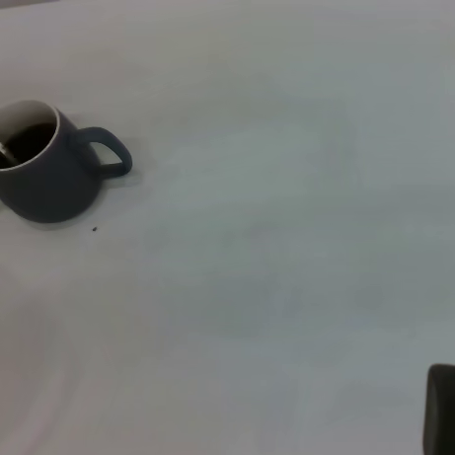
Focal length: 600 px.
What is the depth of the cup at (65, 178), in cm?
56.0
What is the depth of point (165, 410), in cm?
47.1
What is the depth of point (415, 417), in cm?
45.6
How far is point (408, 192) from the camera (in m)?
0.553
